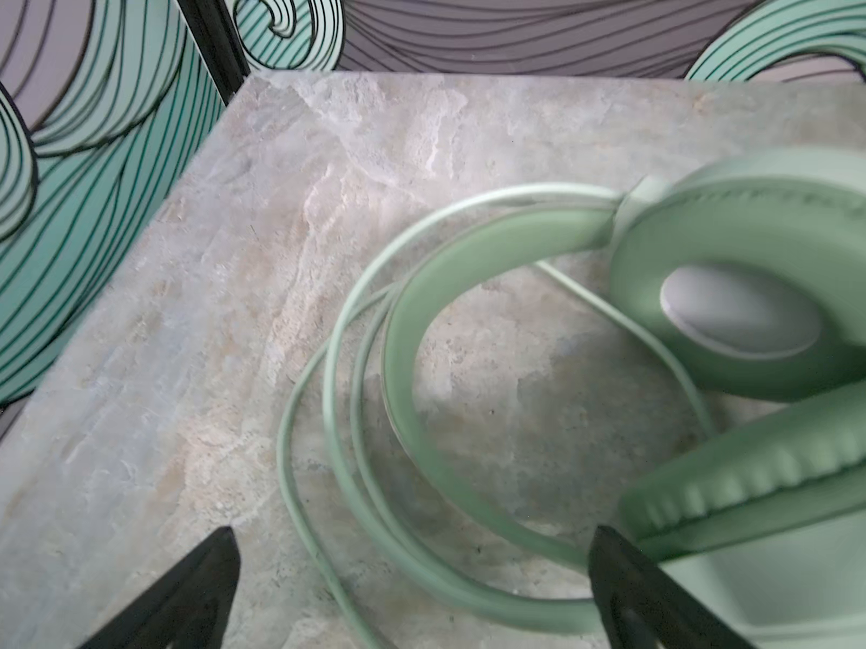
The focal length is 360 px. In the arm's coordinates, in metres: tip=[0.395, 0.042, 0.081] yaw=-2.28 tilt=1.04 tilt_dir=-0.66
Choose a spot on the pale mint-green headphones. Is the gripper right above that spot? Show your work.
Pale mint-green headphones: at (774, 262)
Where the gripper would land: (421, 560)
Gap right in the picture ≈ 0.122 m
Gap up in the picture ≈ 0.073 m
Picture right, in the arm's axes = (cos(yaw), sin(yaw)) = (cos(-2.28), sin(-2.28)) = (-0.651, -0.759)
Picture up, in the arm's axes = (-sin(yaw), cos(yaw)) = (0.759, -0.651)
Move = gap right × picture right + gap up × picture up = 0.122 × (-0.651, -0.759) + 0.073 × (0.759, -0.651) = (-0.024, -0.140) m
Goal = tip + move = (0.395, 0.042) + (-0.024, -0.140) = (0.371, -0.098) m
Distance to move = √((-0.024)² + (-0.140)²) = 0.142 m
Lined up (within 0.02 m)? 0.142 ≥ 0.02, so no
